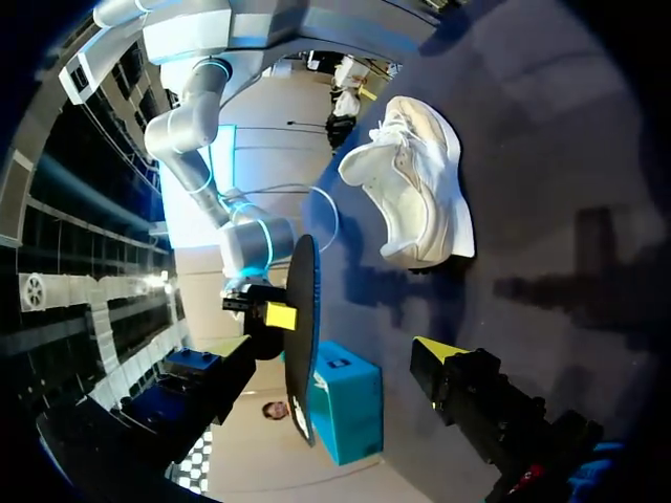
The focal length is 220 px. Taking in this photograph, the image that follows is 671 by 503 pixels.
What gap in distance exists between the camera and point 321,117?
2.32 meters

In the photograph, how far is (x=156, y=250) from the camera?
15.738 feet

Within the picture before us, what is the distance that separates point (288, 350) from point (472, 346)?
0.25 m

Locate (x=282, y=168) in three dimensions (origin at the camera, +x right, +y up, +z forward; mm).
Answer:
(-554, 960, 2230)

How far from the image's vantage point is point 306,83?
218.8 centimetres

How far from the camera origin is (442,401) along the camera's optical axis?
67 millimetres

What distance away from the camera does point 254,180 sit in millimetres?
2130

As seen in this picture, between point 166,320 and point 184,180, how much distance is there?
6626mm

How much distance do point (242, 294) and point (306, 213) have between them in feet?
2.80

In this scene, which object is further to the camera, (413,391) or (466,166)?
(413,391)

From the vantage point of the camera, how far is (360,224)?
0.57 metres

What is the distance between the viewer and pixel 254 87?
1961 millimetres

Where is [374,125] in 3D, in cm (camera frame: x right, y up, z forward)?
(9.8, 31.2, 45.4)

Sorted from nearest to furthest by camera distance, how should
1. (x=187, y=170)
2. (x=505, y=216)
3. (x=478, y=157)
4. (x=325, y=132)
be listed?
1. (x=505, y=216)
2. (x=478, y=157)
3. (x=187, y=170)
4. (x=325, y=132)

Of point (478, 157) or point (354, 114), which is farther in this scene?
point (354, 114)

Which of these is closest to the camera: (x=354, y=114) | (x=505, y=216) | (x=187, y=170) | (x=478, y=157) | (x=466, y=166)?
(x=505, y=216)

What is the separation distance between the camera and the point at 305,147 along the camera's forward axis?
2.30 meters

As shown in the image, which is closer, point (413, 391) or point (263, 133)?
point (413, 391)

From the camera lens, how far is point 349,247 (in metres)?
0.64

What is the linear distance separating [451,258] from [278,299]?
260 millimetres

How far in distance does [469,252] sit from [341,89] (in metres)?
2.75

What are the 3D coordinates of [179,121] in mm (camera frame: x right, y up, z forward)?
(-343, 302, 335)

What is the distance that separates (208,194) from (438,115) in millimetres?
569
